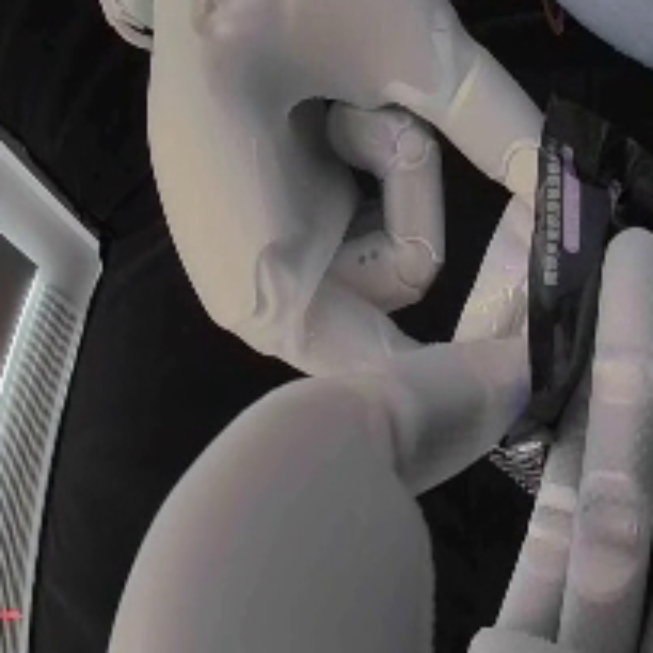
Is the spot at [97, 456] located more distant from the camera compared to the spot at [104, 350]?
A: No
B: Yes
A: No

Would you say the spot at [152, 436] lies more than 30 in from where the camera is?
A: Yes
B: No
A: Yes

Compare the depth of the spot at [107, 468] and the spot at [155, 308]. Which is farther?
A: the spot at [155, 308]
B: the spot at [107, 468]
A: the spot at [155, 308]

